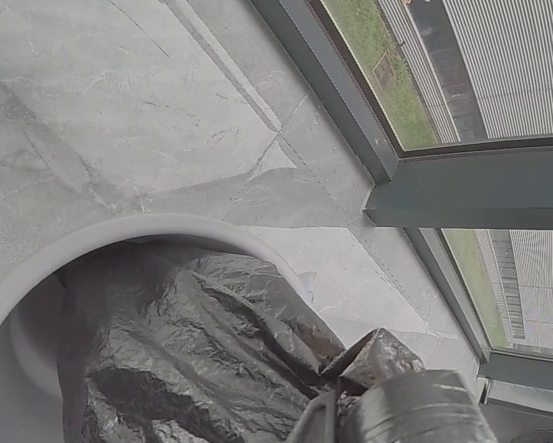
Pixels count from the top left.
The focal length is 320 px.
farthest of point column 459, row 291 and point column 430, row 138 = Point column 459, row 291.
depth margin point column 468, row 321 over point column 358, row 13 = 54.8 centimeters.
point column 430, row 241 depth value = 74.5 centimeters.
point column 254, row 177 depth from viewpoint = 44.2 centimeters.
straight-line distance point column 358, row 13 to point column 468, row 321 = 105.1 centimeters.
distance from camera to point column 382, row 210 = 57.3 centimeters.
est. distance point column 430, row 138 to point column 430, row 241 = 29.1 centimeters.
